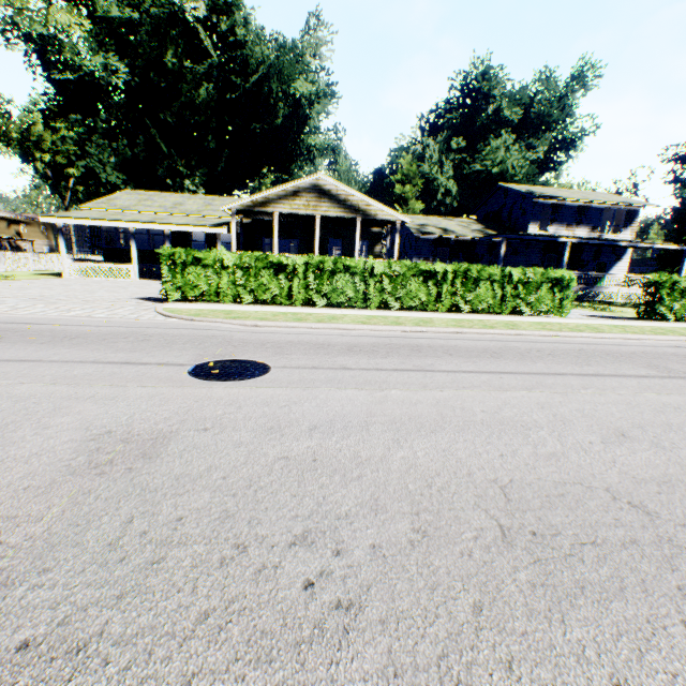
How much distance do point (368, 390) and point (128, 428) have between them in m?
2.62

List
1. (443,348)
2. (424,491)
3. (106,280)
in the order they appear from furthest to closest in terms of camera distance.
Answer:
(106,280) > (443,348) > (424,491)

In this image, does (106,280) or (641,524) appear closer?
(641,524)

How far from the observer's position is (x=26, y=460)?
2.58 meters

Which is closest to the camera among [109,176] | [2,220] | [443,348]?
[443,348]

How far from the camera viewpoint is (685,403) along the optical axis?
4.57 m

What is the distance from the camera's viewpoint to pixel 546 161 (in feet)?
142

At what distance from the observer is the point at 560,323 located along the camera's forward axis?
1131cm

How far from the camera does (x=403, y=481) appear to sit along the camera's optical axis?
2545 millimetres

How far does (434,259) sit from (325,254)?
9.88m

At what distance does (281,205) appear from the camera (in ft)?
67.2

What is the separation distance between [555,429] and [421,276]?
30.1 ft

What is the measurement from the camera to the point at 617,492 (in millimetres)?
2553

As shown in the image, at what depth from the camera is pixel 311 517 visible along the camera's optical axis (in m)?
2.14

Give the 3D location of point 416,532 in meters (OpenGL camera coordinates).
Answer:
(0.44, -1.14, -2.06)

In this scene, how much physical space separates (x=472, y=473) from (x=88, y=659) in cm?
244

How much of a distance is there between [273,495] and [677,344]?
11.7m

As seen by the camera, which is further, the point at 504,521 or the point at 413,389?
the point at 413,389

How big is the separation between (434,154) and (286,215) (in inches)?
1349

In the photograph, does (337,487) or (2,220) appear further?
(2,220)

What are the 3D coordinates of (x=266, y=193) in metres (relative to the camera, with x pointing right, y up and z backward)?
(-4.42, 8.62, -19.78)

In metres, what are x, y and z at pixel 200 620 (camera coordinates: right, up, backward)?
(-0.62, -1.21, -1.49)

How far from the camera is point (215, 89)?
142ft
